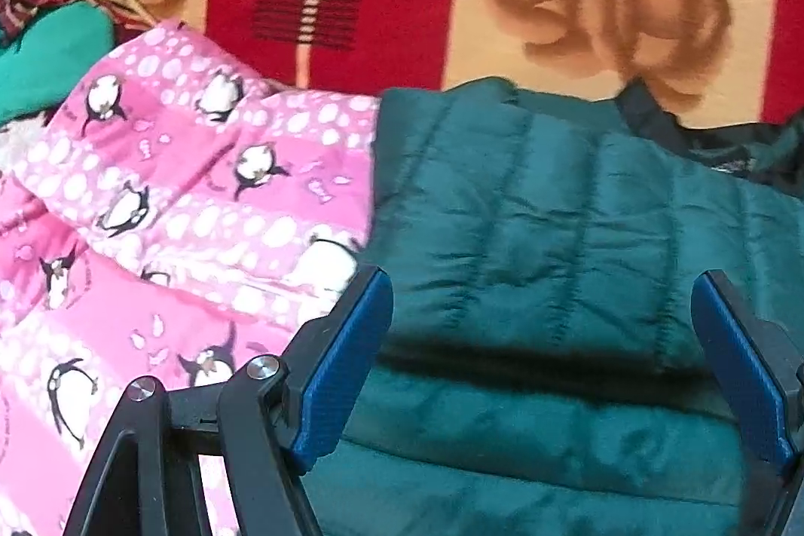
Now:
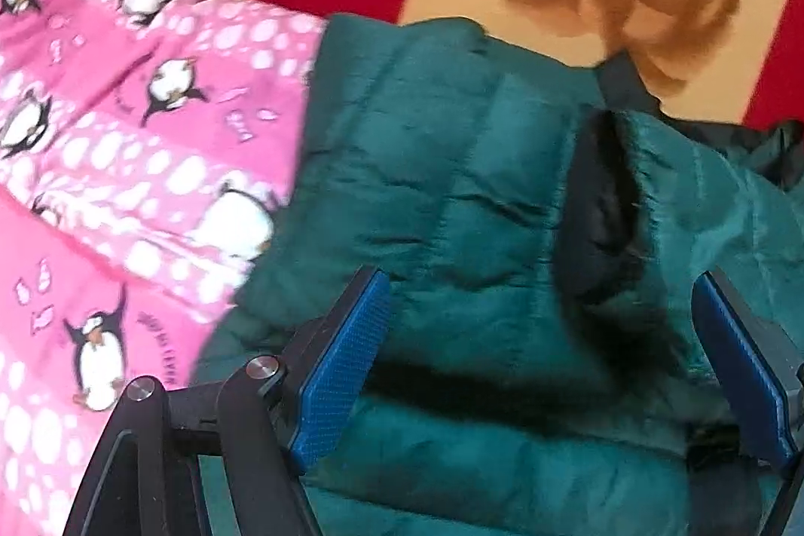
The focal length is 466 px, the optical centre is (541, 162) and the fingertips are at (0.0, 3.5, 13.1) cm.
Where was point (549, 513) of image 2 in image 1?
[602, 470]
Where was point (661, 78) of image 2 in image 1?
[677, 96]
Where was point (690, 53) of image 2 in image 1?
[698, 68]
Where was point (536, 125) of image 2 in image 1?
[565, 148]
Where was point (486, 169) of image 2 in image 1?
[524, 192]
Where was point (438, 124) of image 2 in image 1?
[480, 162]
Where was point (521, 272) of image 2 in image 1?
[561, 266]
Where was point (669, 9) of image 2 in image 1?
[670, 34]
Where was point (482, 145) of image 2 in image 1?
[519, 174]
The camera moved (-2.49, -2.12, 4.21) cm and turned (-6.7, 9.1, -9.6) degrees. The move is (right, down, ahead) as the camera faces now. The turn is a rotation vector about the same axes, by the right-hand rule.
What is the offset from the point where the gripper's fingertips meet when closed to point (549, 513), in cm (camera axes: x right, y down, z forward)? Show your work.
In image 1: (602, 470)
Lens distortion: too large to triangulate
Depth by eye ~ 13.9 cm
Right of the camera ~ 0.3 cm
Down from the camera ~ 13.2 cm
From the fingertips = (right, down, depth) - fingertips = (0.3, 13.2, 13.9) - (0.0, 3.5, 13.1) = (0.3, 9.7, 0.8) cm
Between the fingers? no
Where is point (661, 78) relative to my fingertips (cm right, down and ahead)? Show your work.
In image 1: (677, 96)
Lens distortion: small
With the camera's turn undone = (677, 96) rotated by (6.7, -9.1, 9.6) degrees = (615, 60)
Shift in x = 615 - 661 = -46 px
Pixels from centre = 615 - 541 = 74 px
Depth = (focal length * move right - pixels from centre * move ahead) / shift = (466 * (-2.49) - 74 * 4.21) / (-46) = (-1160.34 - 311.54) / (-46) = -1471.88 / (-46) = 32.0 cm
Right of the camera ~ 8.6 cm
Down from the camera ~ -5.9 cm
From the fingertips = (right, down, depth) - fingertips = (8.6, -5.9, 32.0) - (0.0, 3.5, 13.1) = (8.6, -9.4, 18.9) cm
Between the fingers? no
